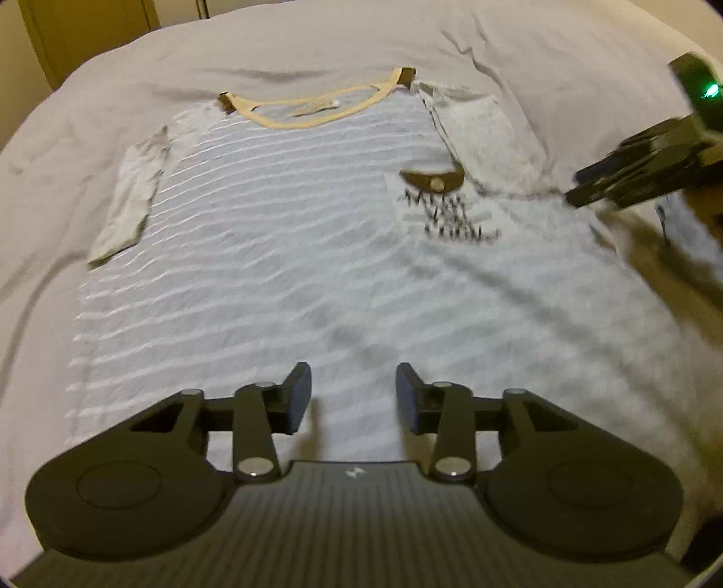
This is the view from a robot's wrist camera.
When the spot at (294, 570) and the spot at (177, 385) are compared by distance to the camera, the closer is the spot at (294, 570).
The spot at (424, 126) appears at a camera distance of 34.1 cm.
From where the picture was taken, the spot at (372, 448) is about 17.4 cm away.
The spot at (405, 487) sits 5.7 cm from the camera.
Along the camera's viewing axis, the spot at (179, 435) is 6.8 cm out.
The range from the camera to the spot at (324, 455) is 17.4 cm.
